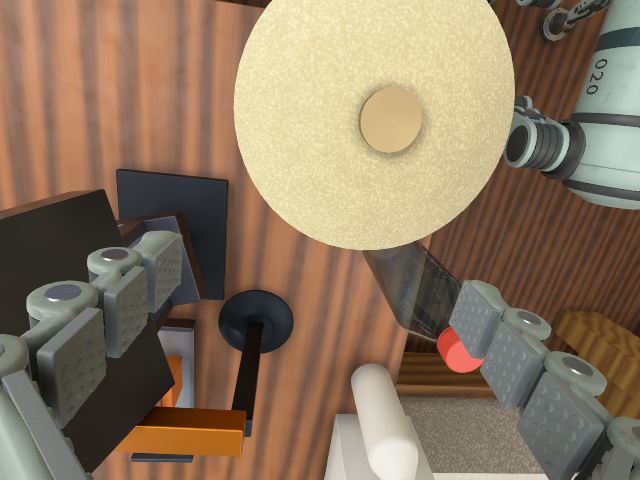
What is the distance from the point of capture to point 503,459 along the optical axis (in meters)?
1.04

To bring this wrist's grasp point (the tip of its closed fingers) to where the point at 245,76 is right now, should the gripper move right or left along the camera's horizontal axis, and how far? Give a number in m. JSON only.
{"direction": "left", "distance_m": 0.052}

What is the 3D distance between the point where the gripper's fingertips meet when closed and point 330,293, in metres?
0.41

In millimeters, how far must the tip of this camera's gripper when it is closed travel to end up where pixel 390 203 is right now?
127

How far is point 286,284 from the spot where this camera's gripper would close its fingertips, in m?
0.40

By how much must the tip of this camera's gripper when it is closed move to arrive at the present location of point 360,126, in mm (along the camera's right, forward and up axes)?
(25, 79, 90)

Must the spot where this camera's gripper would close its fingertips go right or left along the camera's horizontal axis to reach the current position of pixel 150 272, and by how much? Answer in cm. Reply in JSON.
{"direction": "left", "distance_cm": 5.9}

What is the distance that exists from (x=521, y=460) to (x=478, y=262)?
0.68 meters

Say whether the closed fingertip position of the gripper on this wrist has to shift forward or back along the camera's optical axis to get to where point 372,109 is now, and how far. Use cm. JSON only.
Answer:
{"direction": "forward", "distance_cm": 7.6}

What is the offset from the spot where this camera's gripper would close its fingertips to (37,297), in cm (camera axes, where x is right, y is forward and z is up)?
(-7.1, -6.1, 0.3)

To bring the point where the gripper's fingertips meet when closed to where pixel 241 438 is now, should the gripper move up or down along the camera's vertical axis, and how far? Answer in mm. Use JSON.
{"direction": "down", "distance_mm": 179}

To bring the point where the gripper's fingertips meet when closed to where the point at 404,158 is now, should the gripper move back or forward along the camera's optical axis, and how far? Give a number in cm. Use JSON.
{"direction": "forward", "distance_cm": 9.6}

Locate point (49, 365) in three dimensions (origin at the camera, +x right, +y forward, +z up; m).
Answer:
(-0.057, 0.074, -0.026)

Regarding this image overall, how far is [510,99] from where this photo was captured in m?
0.26

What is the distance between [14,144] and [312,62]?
43.4 cm

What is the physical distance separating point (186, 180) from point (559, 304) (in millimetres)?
1644

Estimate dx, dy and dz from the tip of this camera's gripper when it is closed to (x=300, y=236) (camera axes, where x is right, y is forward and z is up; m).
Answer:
(-0.030, 0.364, 0.022)

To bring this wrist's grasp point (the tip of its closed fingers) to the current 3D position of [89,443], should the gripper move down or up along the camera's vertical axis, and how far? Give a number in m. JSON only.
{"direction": "down", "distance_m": 0.146}

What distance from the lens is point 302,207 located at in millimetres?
270

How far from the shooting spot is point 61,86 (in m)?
0.42
